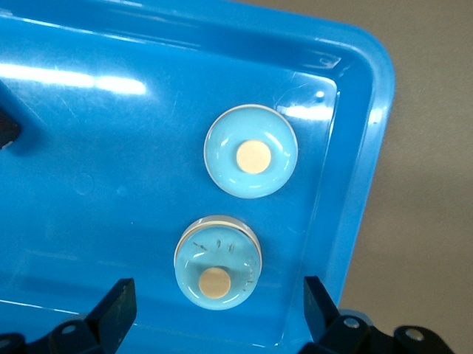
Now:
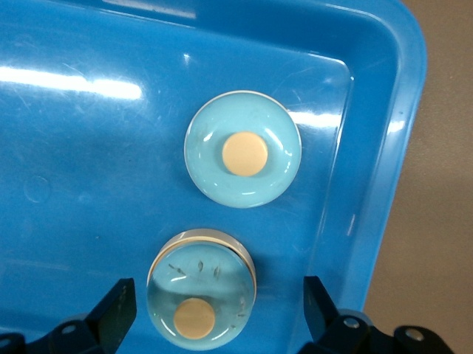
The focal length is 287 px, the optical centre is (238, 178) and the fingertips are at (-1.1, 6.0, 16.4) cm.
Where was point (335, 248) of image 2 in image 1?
[324, 232]
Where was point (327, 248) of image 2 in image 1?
[318, 231]
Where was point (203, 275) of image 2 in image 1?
[221, 251]
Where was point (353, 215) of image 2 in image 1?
[338, 205]
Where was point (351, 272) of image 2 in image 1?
[336, 250]
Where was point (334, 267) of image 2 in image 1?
[323, 247]
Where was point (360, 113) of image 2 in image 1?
[344, 122]
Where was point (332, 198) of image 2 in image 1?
[322, 190]
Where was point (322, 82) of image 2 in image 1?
[314, 96]
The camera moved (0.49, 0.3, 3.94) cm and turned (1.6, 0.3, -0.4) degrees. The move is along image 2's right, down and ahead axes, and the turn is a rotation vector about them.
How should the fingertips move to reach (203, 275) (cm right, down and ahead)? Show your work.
Match in image 1: (221, 251)
Lens distortion: small
Without the rotation = (221, 251) rotated by (-1.6, -0.3, 0.4) degrees = (219, 259)
Parallax in x = 219 − 203 = 16 px
Pixels from centre = 219 − 238 = -19 px
Depth = (focal length × move right − pixels from centre × move ahead) / parallax = (287 × 0.49 − (-19) × 3.94) / 16 = (140.63 − (-74.86)) / 16 = 215.49 / 16 = 13.5 cm
Right of the camera = (x − centre x) × depth / focal length = (203 − 238) × 13.5 / 287 = -1.6 cm
Down from the camera = (y − centre y) × depth / focal length = (275 − 178) × 13.5 / 287 = 4.6 cm
Offset = (right, down, depth) − fingertips = (-1.6, 4.6, 13.5) − (-1.1, 6.0, 16.4) = (-0.5, -1.4, -2.9) cm
Between the fingers? maybe
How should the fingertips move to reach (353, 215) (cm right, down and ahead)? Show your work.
Match in image 1: (338, 205)
Lens distortion: small
Without the rotation = (338, 205) rotated by (-1.6, -0.3, 0.4) degrees = (336, 214)
Parallax in x = 336 − 353 = -17 px
Pixels from centre = 336 − 238 = 98 px
Depth = (focal length × move right − pixels from centre × move ahead) / parallax = (287 × 0.49 − 98 × 3.94) / (-17) = (140.63 − 386.12) / (-17) = -245.49 / (-17) = 14.4 cm
Right of the camera = (x − centre x) × depth / focal length = (353 − 238) × 14.4 / 287 = 5.8 cm
Down from the camera = (y − centre y) × depth / focal length = (215 − 178) × 14.4 / 287 = 1.9 cm
Offset = (right, down, depth) − fingertips = (5.8, 1.9, 14.4) − (-1.1, 6.0, 16.4) = (6.9, -4.1, -2.0) cm
Between the fingers? no
